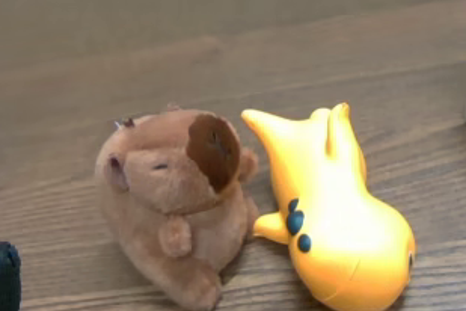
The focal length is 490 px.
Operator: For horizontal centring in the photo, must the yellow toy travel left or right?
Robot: Left.
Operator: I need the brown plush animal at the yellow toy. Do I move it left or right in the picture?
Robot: Right.
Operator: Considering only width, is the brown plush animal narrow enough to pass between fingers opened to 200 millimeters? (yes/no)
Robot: Yes.
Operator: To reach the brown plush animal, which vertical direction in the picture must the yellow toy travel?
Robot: Up.
